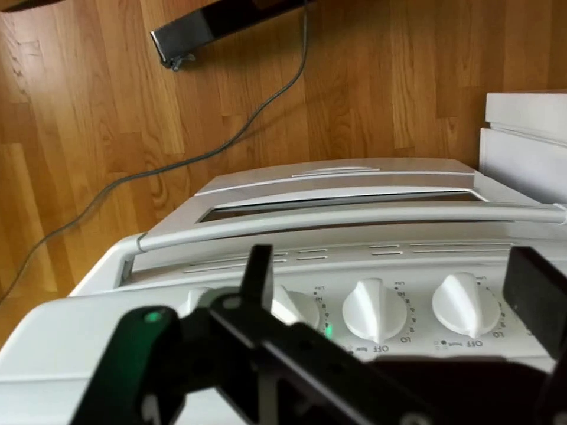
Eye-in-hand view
**Question:** What margin of depth does the oven door handle seen at (350, 209) have over pixel (544, 297)?
**Answer:** 29.9 cm

**Question:** What is the depth value of pixel (356, 388)?
**Answer:** 7.7 cm

**Question:** Depth of pixel (59, 217) from the viewer?
**Answer:** 135.0 cm

**Question:** Tell me how much more distant pixel (420, 208) is than pixel (547, 273).
**Answer:** 28.7 cm

**Question:** How far back from the lens is pixel (64, 266)?
**Answer:** 139.1 cm

